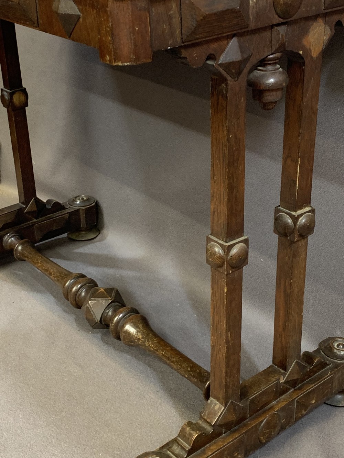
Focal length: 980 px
Prompt: Check whether the width of the turned wooden spindle seen at column 268, row 81 is under 0.1 m.
(A) Yes (B) No
Response: A

